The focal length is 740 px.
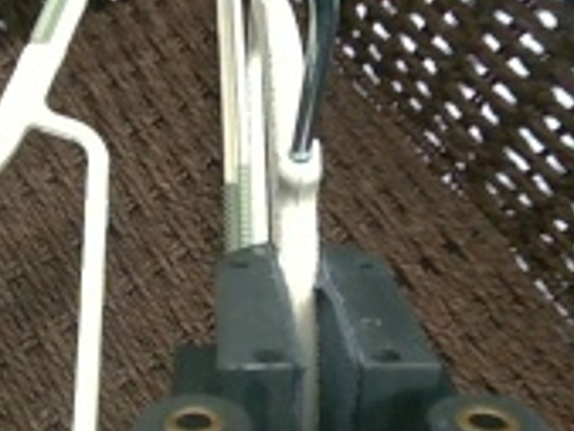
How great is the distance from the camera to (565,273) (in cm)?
25.0

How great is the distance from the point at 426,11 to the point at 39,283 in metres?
0.156

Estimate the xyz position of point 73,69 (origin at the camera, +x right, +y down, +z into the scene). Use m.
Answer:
(-0.083, -0.056, 0.284)

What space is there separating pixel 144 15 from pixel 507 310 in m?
0.181

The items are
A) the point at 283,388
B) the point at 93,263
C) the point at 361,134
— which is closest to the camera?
the point at 283,388

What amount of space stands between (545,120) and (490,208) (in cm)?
5.0

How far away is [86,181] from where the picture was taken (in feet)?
0.862

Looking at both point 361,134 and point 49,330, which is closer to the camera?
point 49,330

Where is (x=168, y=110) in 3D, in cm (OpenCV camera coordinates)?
(-4.6, -4.0, 28.1)

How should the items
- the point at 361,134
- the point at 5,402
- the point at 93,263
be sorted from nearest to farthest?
the point at 5,402 < the point at 93,263 < the point at 361,134

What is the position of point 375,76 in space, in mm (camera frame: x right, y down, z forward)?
(33, -52, 285)

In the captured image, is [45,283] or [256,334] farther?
[45,283]

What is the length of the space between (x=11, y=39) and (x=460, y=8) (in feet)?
0.559

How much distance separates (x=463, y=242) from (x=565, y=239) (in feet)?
0.121

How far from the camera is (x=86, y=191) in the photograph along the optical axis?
26.1 centimetres

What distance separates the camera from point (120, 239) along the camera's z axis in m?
0.255

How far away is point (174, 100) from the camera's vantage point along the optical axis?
284 millimetres

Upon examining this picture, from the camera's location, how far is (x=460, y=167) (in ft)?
0.885

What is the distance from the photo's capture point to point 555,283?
0.257m

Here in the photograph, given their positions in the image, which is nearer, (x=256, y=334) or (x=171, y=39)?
(x=256, y=334)

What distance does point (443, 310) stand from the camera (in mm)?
256

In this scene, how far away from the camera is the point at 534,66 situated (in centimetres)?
21.9

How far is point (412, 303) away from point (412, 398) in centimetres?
17.9
